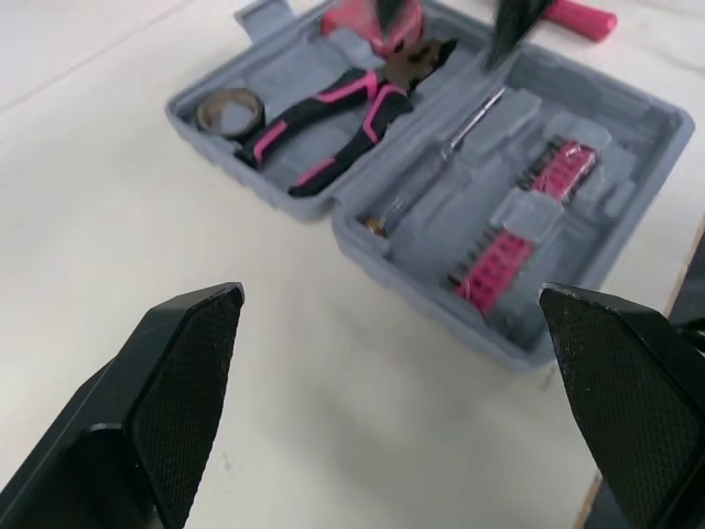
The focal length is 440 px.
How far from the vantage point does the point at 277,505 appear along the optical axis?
156 mm

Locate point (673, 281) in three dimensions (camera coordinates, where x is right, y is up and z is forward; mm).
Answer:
(157, -10, 208)

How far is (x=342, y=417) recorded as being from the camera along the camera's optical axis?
173 mm

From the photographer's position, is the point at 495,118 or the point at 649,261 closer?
the point at 649,261

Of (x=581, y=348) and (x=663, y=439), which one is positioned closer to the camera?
(x=663, y=439)

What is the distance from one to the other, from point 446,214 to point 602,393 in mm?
155

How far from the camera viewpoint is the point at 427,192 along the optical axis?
229 mm

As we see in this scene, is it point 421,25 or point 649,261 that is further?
point 421,25

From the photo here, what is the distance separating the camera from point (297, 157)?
24.0 centimetres

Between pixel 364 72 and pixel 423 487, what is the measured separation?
0.737 feet

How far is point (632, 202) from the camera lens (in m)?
0.218

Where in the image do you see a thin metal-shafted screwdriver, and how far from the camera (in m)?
(476, 119), 0.248 m

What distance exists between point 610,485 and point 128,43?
36.9cm

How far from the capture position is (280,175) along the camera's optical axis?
9.17 inches

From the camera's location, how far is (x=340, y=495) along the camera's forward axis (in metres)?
0.158

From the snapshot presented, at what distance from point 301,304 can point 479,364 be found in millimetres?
83

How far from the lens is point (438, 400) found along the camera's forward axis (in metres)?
0.177

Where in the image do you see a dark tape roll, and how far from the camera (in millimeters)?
(228, 109), 260 millimeters

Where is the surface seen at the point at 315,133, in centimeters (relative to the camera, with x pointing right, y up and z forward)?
(-2.2, 7.4, 24.9)
